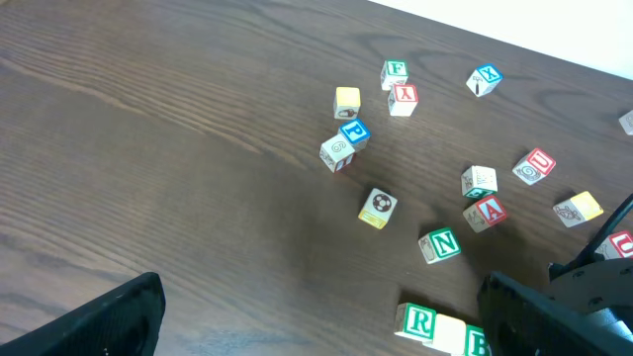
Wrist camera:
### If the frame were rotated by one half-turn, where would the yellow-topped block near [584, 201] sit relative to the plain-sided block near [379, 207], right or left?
left

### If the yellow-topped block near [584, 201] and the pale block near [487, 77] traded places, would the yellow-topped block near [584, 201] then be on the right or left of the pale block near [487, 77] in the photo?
left

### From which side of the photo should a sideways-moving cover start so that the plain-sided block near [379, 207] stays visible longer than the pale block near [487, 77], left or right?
right

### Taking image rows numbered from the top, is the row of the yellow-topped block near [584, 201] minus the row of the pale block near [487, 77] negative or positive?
positive

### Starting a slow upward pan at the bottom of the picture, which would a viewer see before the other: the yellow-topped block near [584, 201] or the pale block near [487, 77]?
the yellow-topped block

